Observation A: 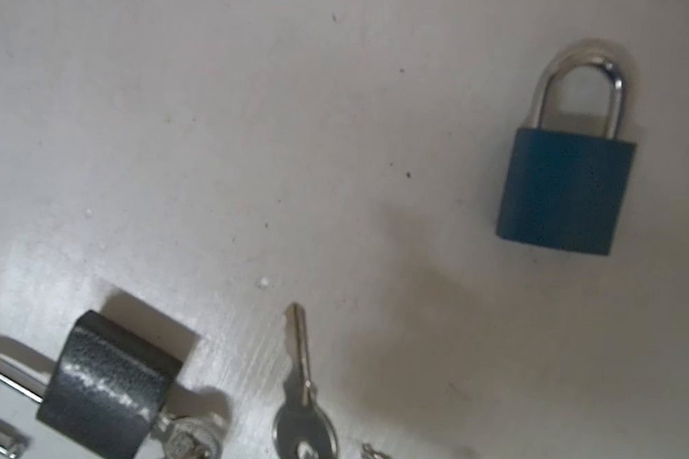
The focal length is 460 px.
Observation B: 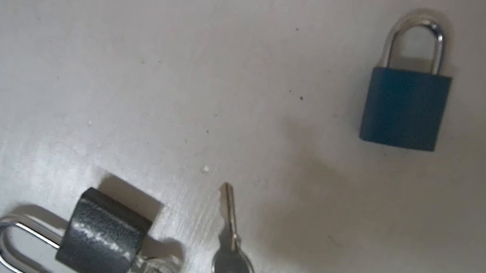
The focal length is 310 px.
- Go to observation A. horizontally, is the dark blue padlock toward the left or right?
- right
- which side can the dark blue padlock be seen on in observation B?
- right
